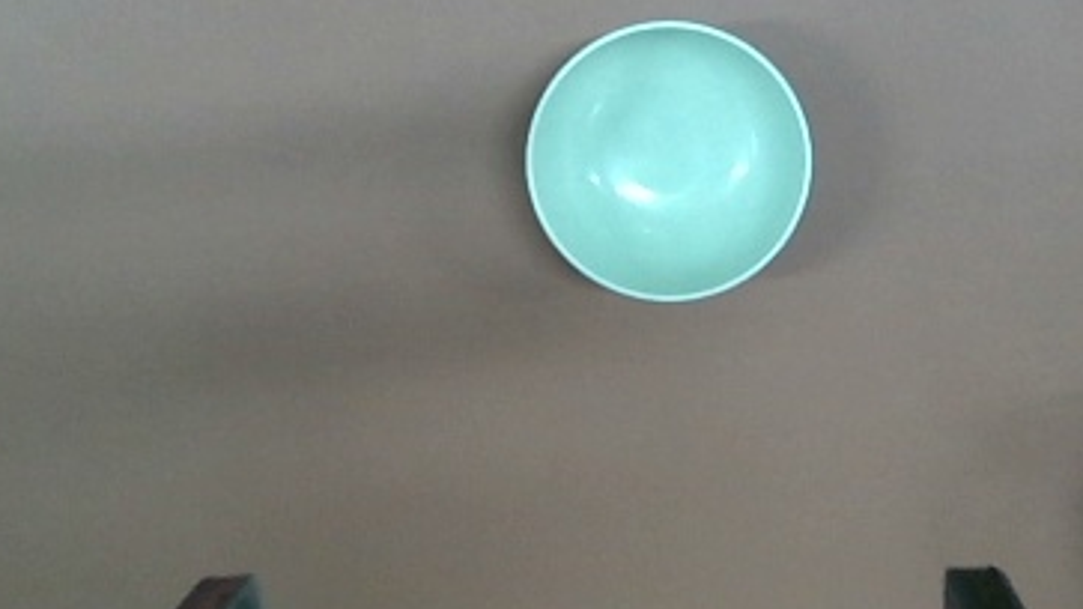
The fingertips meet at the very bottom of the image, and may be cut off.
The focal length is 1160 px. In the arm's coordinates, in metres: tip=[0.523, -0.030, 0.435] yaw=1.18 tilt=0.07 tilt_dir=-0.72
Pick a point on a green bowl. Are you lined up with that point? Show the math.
Green bowl: pixel (666, 153)
Going straight down, the gripper lands at: (675, 126)
Gap right in the picture ~ -0.004 m
Gap up in the picture ~ -0.014 m
Picture right, in the arm's axes = (cos(yaw), sin(yaw)) = (cos(1.18), sin(1.18)) = (0.381, 0.925)
Picture up, in the arm's axes = (-sin(yaw), cos(yaw)) = (-0.925, 0.381)
Move = gap right * picture right + gap up * picture up = -0.004 * (0.381, 0.925) + (-0.014) * (-0.925, 0.381) = (0.011, -0.009) m
Target = tip + move = (0.523, -0.030) + (0.011, -0.009) = (0.534, -0.039) m
Length of the move = sqrt(0.011**2 + (-0.009)**2) = 0.014 m
Lined up (within 0.02 m)? 0.014 < 0.02, so yes
